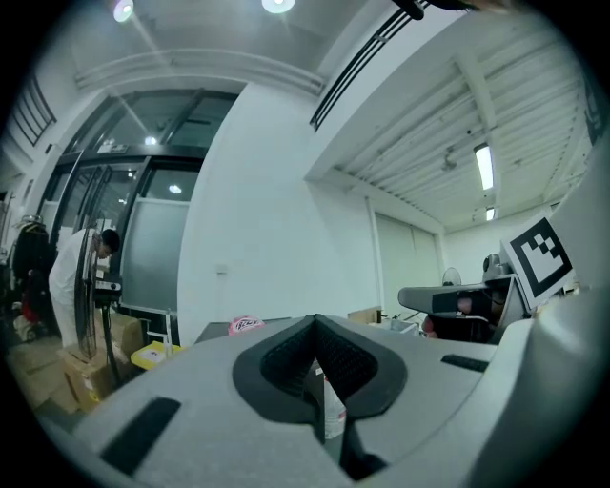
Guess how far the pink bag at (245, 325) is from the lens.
Roughly 0.70 m
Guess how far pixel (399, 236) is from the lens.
Roughly 2.83 m
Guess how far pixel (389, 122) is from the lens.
Roughly 1.18 m
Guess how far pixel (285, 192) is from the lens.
Roughly 1.56 m
